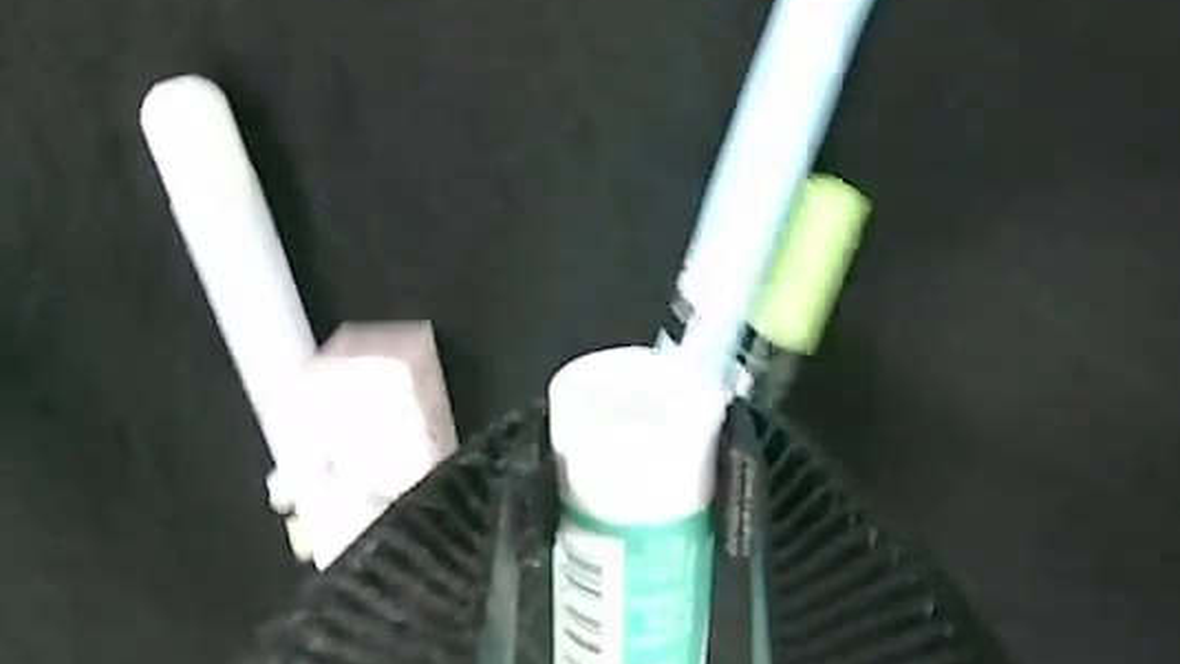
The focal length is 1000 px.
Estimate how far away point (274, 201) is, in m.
0.16
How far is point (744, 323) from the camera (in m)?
0.15
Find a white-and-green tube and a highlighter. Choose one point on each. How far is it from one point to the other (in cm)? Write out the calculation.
White-and-green tube: at (634, 607), depth ≈ 13.0 cm
Highlighter: at (803, 259), depth ≈ 15.1 cm
Difference in the image plane ≈ 5.2 cm
Depth difference = 15.1 - 13.0 = 2.1 cm
Straight-line distance = √(difference in the image plane² + depth difference²) = √(5.2² + 2.1²) = 5.6 cm
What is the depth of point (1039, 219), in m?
0.15
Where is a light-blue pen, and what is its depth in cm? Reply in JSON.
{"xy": [803, 56], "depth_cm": 13.5}
